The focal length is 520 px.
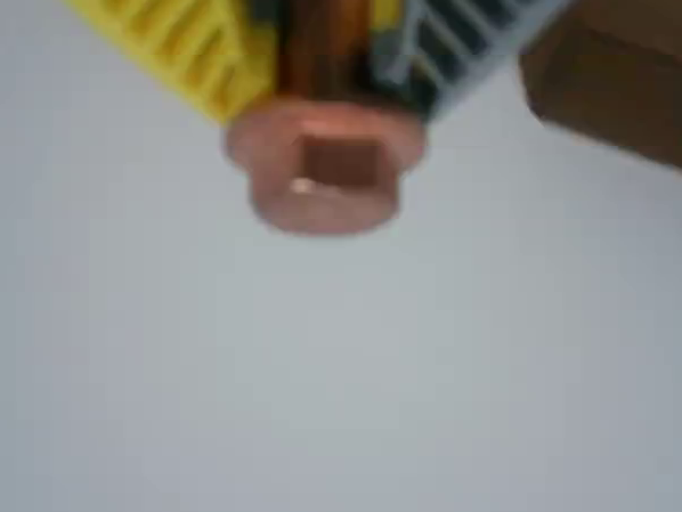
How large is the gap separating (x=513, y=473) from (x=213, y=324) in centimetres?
29.6

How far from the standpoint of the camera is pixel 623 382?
18.32 inches

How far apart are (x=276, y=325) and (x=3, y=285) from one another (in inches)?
8.66

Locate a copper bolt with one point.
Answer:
[323, 170]

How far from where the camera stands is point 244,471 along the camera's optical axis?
449 mm

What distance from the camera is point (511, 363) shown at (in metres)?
0.45

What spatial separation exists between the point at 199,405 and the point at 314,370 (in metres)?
0.10

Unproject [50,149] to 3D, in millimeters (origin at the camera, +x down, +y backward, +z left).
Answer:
(-81, -392, 221)

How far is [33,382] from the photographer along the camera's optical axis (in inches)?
16.74

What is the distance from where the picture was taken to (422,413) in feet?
1.48

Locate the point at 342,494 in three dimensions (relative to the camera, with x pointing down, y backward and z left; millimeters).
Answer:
(206, -454, -1)

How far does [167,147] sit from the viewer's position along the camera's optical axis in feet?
1.28

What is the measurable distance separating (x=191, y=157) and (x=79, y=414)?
0.23m

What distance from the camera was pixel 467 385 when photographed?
452 millimetres

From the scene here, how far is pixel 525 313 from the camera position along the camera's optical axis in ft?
1.47
